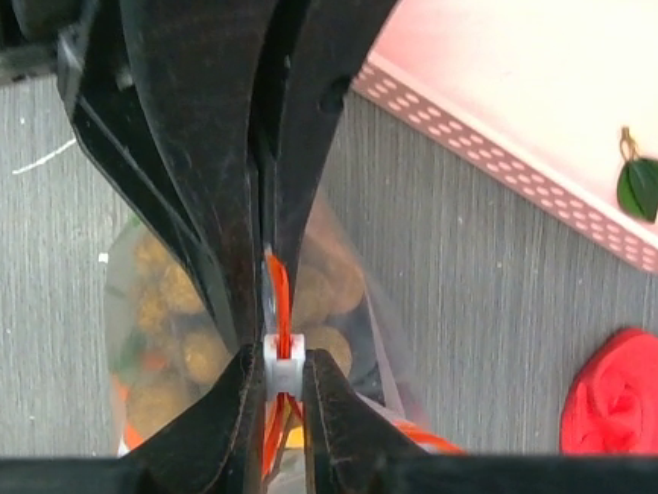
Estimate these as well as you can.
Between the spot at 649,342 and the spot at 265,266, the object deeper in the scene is the spot at 649,342.
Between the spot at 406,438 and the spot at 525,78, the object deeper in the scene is the spot at 525,78.
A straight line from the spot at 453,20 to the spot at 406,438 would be 14 inches long.
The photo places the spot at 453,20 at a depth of 16 inches.
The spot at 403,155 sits 16 inches from the camera.
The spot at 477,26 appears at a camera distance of 16 inches.
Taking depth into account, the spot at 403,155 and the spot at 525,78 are 4 inches apart.
